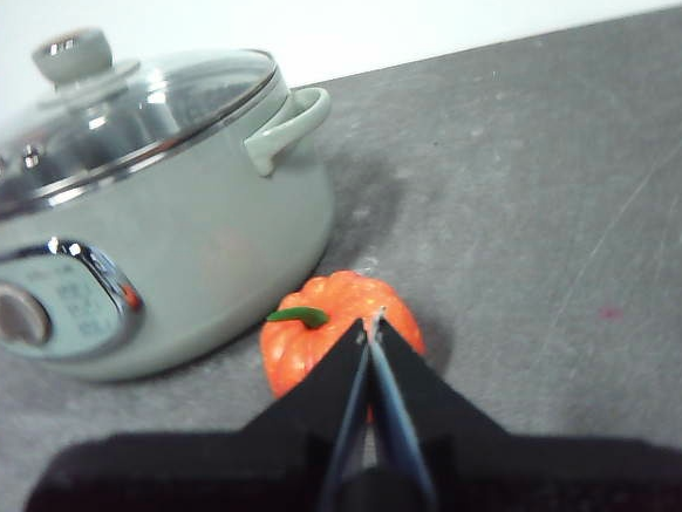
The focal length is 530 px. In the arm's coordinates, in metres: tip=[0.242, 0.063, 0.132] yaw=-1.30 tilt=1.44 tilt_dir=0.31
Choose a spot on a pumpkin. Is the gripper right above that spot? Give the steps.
Pumpkin: pixel (325, 335)
Going straight down, the gripper lands: below the image
Offset right in the image ≈ -0.042 m
Offset up in the image ≈ 0.089 m
Image right, in the arm's axes = (cos(yaw), sin(yaw)) = (cos(-1.30), sin(-1.30)) = (0.267, -0.964)
Image up, in the arm's axes = (-sin(yaw), cos(yaw)) = (0.964, 0.267)
Move = offset right * image right + offset up * image up = -0.042 * (0.267, -0.964) + 0.089 * (0.964, 0.267) = (0.075, 0.064) m
Target = tip + move = (0.242, 0.063) + (0.075, 0.064) = (0.317, 0.127) m
Distance to move = sqrt(0.075^2 + 0.064^2) = 0.099 m
Lined up (within 0.02 m)? 0.099 >= 0.02, so no
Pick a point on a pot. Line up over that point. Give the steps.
Pot: pixel (162, 254)
Going straight down, the gripper lands: below the image
Offset right in the image ≈ -0.125 m
Offset up in the image ≈ 0.139 m
Image right, in the arm's axes = (cos(yaw), sin(yaw)) = (cos(-1.30), sin(-1.30)) = (0.267, -0.964)
Image up, in the arm's axes = (-sin(yaw), cos(yaw)) = (0.964, 0.267)
Move = offset right * image right + offset up * image up = -0.125 * (0.267, -0.964) + 0.139 * (0.964, 0.267) = (0.101, 0.158) m
Target = tip + move = (0.242, 0.063) + (0.101, 0.158) = (0.343, 0.221) m
Distance to move = sqrt(0.101^2 + 0.158^2) = 0.188 m
Lined up to begin with (within 0.02 m)? 0.188 >= 0.02, so no
